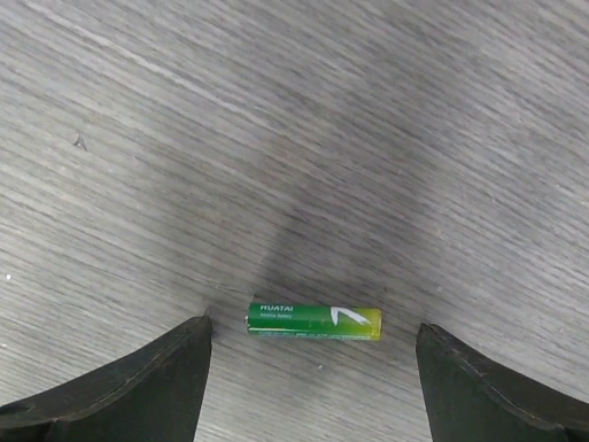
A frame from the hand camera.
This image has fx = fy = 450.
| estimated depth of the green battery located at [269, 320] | 14 cm. |
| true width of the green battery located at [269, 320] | 1 cm. |
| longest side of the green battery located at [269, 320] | 4 cm. |
